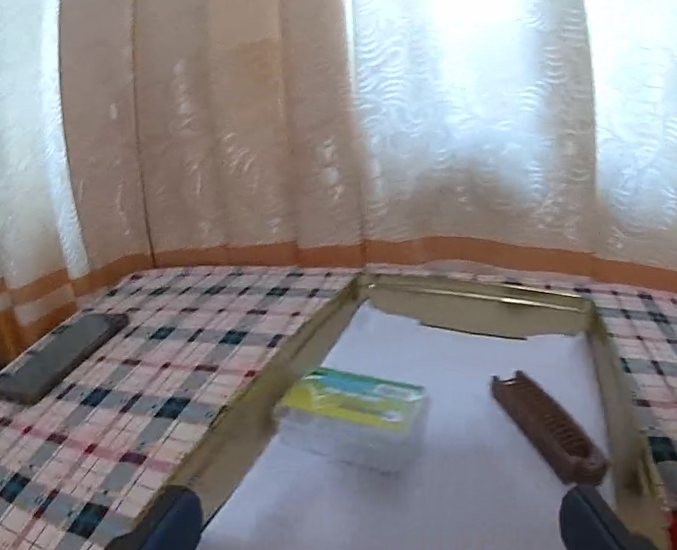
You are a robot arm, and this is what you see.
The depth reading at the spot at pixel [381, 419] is 21.4 centimeters.
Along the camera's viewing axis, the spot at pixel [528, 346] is 32.5 centimeters out.
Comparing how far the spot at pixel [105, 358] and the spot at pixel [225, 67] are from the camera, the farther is the spot at pixel [225, 67].
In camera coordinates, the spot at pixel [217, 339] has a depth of 38.7 centimeters.
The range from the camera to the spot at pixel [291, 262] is 56.7 centimeters.
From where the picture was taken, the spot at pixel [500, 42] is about 41.4 centimeters away.
